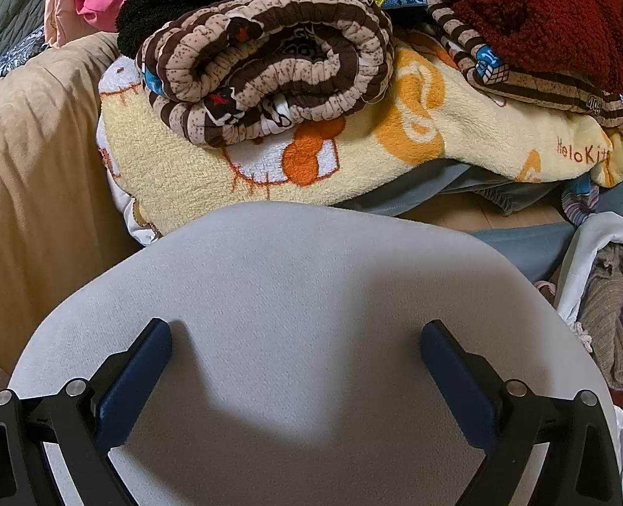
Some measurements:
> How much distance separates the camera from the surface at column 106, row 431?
Close to 53 millimetres.
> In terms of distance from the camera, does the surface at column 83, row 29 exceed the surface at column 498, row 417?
Yes.
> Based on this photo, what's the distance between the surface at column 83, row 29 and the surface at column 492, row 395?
approx 857 millimetres
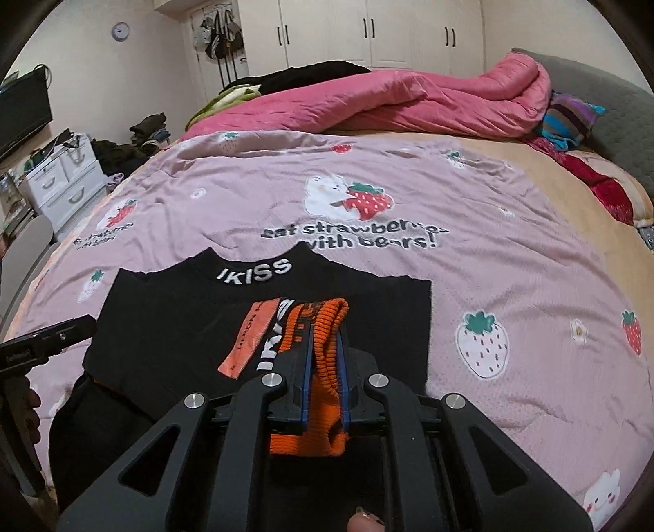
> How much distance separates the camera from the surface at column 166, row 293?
Close to 267 millimetres.
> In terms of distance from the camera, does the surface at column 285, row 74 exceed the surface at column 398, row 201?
Yes.
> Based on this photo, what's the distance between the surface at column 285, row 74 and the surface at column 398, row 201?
approx 853 millimetres
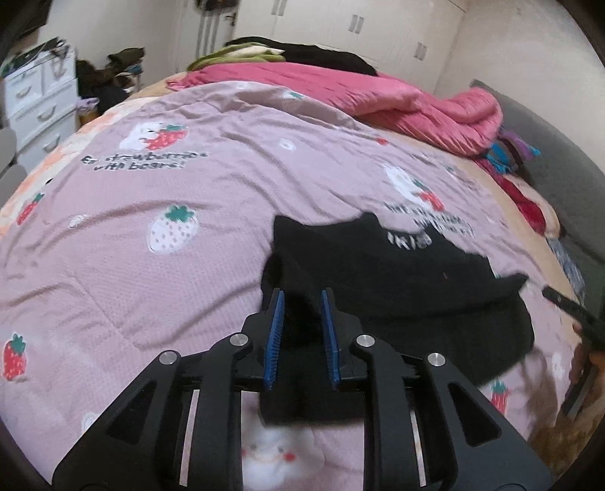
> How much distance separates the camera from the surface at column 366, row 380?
Close to 63 millimetres.
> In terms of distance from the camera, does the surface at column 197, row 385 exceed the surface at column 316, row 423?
No.
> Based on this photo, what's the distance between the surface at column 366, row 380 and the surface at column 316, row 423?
approx 135 millimetres
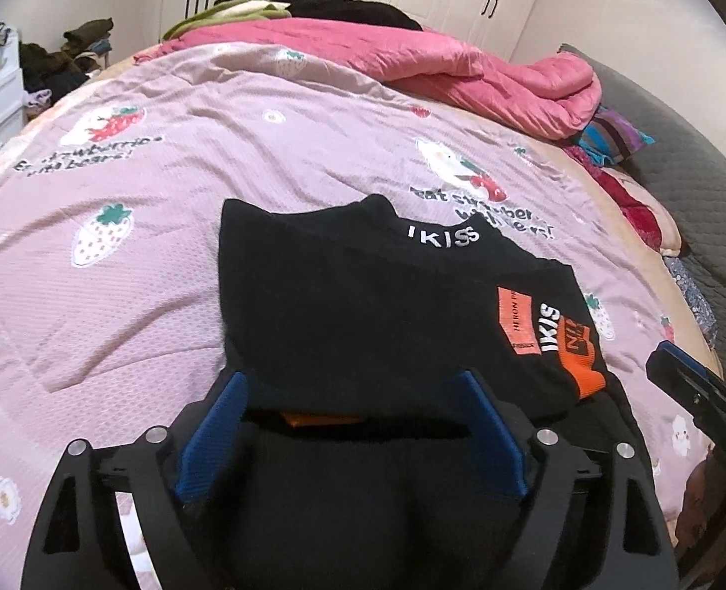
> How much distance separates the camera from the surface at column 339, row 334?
Close to 195 millimetres.
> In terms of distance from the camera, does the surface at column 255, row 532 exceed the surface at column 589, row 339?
No.
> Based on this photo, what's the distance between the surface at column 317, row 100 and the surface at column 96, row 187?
approx 364 millimetres
